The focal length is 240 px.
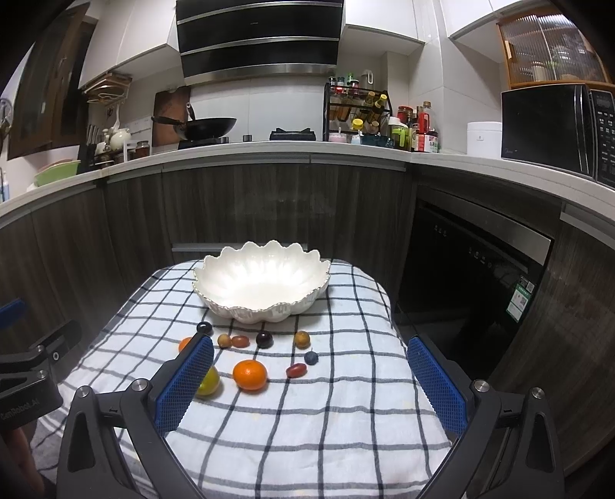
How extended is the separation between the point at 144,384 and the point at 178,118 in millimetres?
1582

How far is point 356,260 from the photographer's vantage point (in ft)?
3.09

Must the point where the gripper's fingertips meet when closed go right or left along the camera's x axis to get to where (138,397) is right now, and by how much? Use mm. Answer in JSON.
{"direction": "left", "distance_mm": 58}

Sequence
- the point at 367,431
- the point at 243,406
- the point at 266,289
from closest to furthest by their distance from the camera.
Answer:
the point at 367,431 < the point at 243,406 < the point at 266,289

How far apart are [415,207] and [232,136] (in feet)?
3.53

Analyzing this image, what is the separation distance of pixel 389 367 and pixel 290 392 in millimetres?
147

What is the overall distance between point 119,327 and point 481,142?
3.906ft

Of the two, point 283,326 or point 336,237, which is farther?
point 336,237

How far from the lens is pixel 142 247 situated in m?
0.88

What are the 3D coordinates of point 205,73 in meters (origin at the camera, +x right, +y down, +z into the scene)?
(-0.602, -1.087, 0.913)

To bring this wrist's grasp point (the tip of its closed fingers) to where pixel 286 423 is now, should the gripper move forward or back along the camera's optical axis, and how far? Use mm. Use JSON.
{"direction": "forward", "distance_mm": 107}

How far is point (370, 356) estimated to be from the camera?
33.7cm

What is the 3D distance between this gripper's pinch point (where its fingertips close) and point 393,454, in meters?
0.20

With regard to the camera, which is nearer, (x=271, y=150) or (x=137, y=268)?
(x=271, y=150)

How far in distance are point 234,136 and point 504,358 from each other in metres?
1.53

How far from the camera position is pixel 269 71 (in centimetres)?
96.9

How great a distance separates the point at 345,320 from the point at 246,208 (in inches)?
23.65

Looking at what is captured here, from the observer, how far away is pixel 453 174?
545mm

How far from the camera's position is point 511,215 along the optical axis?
0.34 m

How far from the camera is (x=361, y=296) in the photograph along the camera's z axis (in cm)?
49.9

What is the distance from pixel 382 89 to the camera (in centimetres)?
101.9

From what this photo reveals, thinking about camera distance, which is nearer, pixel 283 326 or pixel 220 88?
pixel 283 326

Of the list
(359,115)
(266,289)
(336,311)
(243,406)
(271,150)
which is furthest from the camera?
(359,115)

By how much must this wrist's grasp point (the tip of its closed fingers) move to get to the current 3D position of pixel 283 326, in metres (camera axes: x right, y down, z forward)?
(-0.051, 0.073, 0.284)

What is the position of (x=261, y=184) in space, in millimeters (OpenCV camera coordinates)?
(-178, -287, 802)

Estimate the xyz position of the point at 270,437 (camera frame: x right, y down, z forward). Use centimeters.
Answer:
(-4.7, 19.8, 21.7)

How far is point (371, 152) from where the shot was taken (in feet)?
2.43
